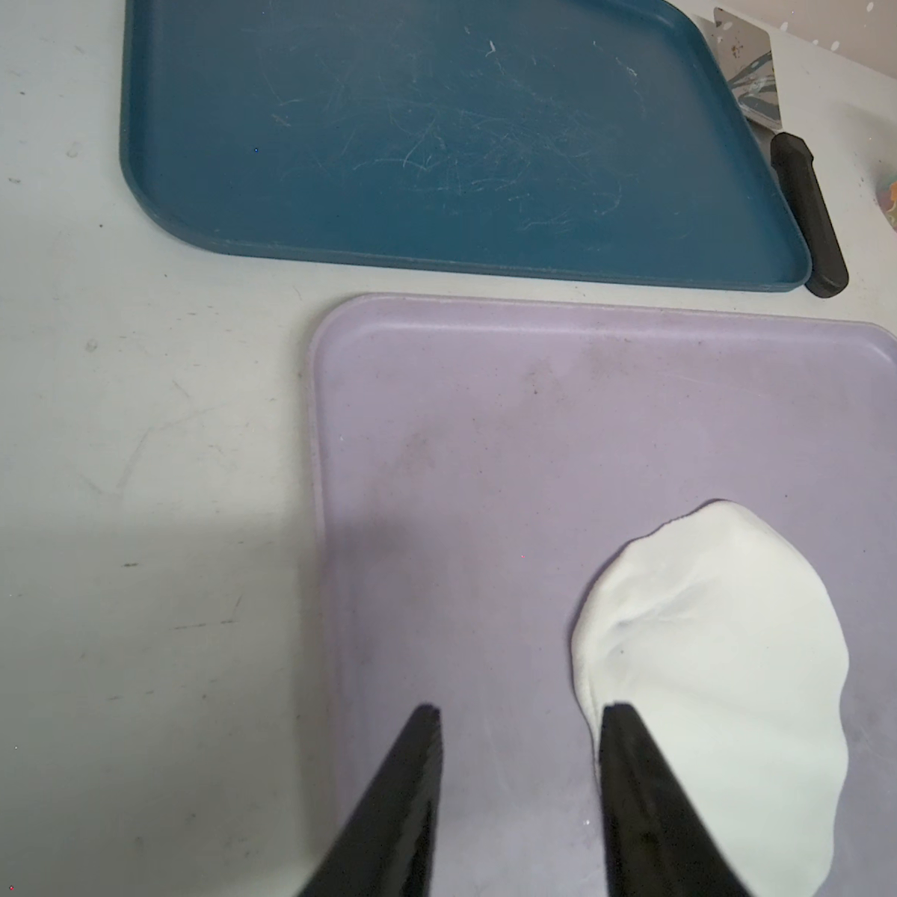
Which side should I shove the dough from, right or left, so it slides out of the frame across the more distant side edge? right
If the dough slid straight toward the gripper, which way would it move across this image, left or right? left
